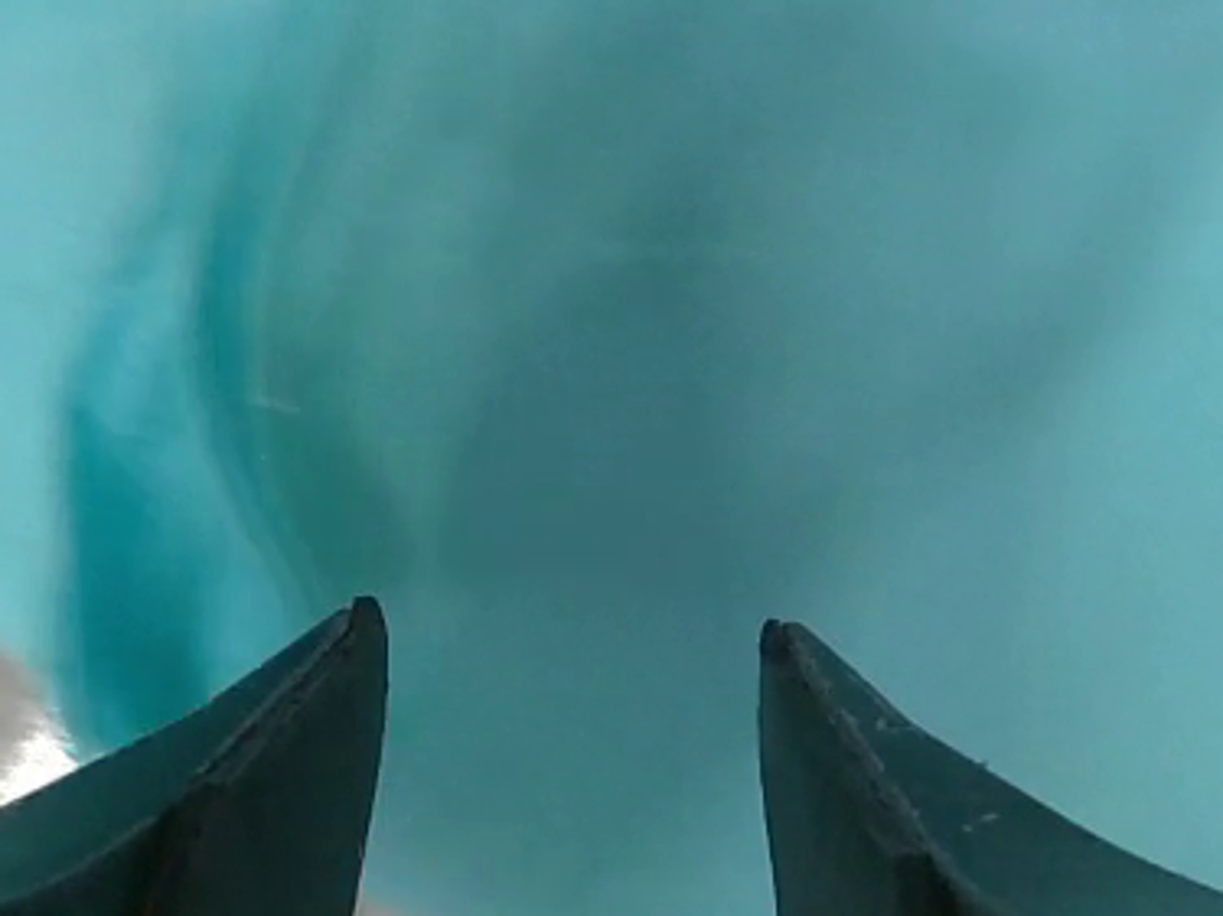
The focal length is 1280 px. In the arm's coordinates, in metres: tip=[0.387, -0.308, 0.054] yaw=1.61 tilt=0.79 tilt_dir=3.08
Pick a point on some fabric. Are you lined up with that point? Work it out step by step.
Fabric: at (999, 193)
Where the gripper would land if lowered vertically: (560, 599)
Gap right in the picture ≈ 0.060 m
Gap up in the picture ≈ 0.057 m
Picture right, in the arm's axes = (cos(yaw), sin(yaw)) = (cos(1.61), sin(1.61)) = (-0.039, 0.999)
Picture up, in the arm's axes = (-sin(yaw), cos(yaw)) = (-0.999, -0.039)
Move = gap right × picture right + gap up × picture up = 0.060 × (-0.039, 0.999) + 0.057 × (-0.999, -0.039) = (-0.059, 0.058) m
Goal = tip + move = (0.387, -0.308) + (-0.059, 0.058) = (0.328, -0.250) m
Length of the move = √((-0.059)² + 0.058²) = 0.083 m
Lined up (within 0.02 m)? 0.083 ≥ 0.02, so no
